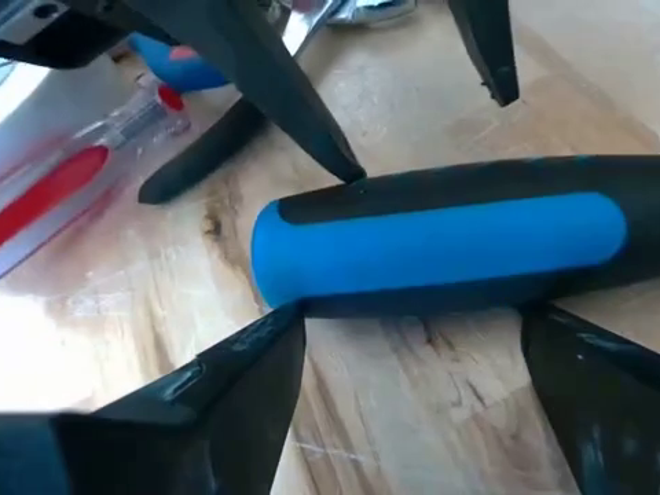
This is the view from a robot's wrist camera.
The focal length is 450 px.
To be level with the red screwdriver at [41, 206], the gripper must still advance 0.046 m.
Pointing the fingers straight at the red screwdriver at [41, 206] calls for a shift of 0.120 m to the left and 0.017 m up.
